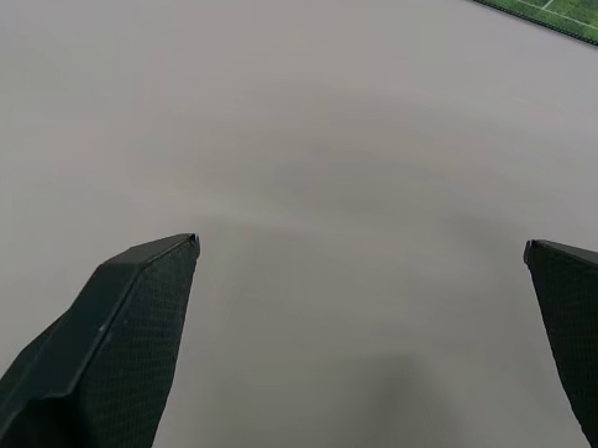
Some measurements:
### nearer the camera? the spot at pixel (568, 59) or the spot at pixel (130, 295)
The spot at pixel (130, 295)

### Straight-line distance, the spot at pixel (138, 252) to the spot at pixel (127, 257), in cm?
Approximately 0.3 cm

### Under 4.6 cm from the camera, the spot at pixel (138, 252)? Reply YES or NO.
NO

